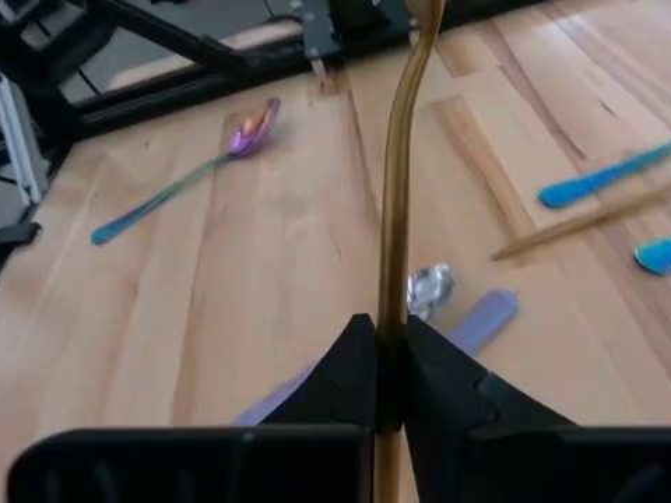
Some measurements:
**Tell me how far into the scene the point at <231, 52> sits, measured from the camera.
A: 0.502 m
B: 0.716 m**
A

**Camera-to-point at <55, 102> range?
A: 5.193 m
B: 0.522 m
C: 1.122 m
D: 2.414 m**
B

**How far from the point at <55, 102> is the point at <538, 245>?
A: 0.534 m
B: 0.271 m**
A

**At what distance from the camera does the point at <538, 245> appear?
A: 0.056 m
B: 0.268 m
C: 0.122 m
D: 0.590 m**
B

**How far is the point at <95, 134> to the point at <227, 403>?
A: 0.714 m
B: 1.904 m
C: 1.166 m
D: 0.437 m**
D

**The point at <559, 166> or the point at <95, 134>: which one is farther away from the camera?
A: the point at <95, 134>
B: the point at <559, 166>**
A

